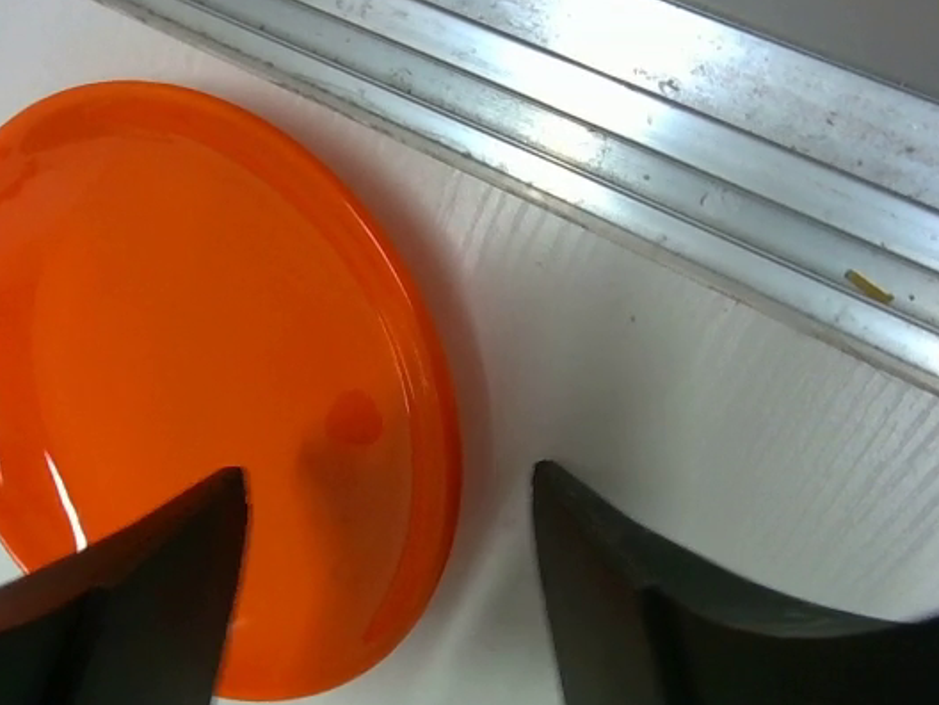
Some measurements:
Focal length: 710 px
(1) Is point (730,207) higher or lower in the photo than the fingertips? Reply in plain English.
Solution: Point (730,207) is higher in the photo.
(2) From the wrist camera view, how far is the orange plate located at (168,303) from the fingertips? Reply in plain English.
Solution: roughly 6.8 cm
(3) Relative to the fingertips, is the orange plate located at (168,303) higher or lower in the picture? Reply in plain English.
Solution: The orange plate located at (168,303) is higher in the picture.
